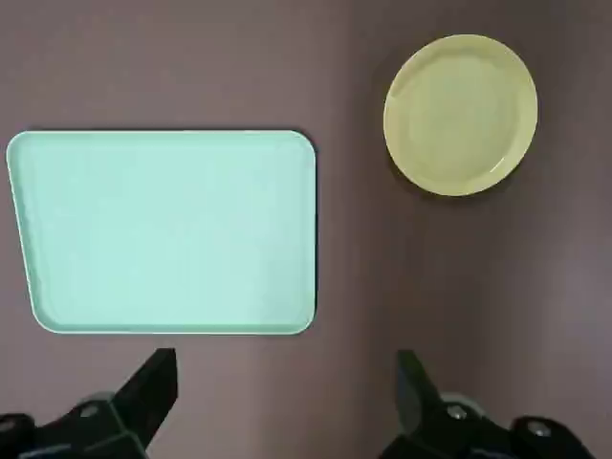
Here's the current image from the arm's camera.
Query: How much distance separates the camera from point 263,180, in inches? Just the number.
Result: 18.6
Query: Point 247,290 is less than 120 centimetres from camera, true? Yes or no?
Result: Yes.
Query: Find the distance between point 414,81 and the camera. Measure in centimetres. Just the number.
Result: 44.1
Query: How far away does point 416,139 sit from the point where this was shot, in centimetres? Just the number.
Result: 45.9
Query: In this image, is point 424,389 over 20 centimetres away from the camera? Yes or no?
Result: No.
